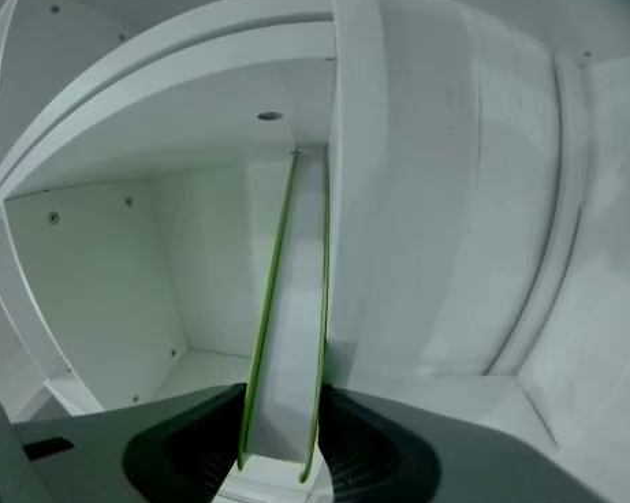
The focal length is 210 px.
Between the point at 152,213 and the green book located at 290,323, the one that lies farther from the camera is the point at 152,213.
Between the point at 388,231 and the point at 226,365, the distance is 41.1 centimeters.
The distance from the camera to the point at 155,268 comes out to 31.4 centimeters.
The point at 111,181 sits 21.1 centimeters from the camera.
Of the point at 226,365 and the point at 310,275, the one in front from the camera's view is the point at 310,275.
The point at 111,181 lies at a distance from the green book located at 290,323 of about 33.3 centimeters.
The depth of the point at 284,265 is 11.7 centimeters.
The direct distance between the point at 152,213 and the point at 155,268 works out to 10.3 centimeters.
